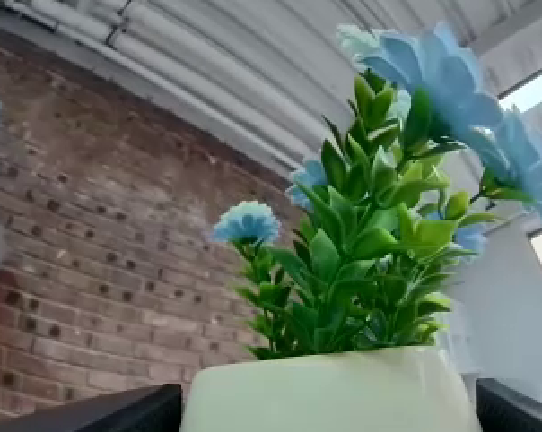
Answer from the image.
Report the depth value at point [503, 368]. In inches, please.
Close to 59.9 inches.
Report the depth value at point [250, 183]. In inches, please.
Close to 61.8 inches.
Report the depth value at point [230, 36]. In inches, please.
Close to 57.2 inches.
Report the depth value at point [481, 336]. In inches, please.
Close to 70.6 inches.
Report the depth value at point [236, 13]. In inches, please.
Close to 53.5 inches.
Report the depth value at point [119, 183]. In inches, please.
Close to 43.0 inches.
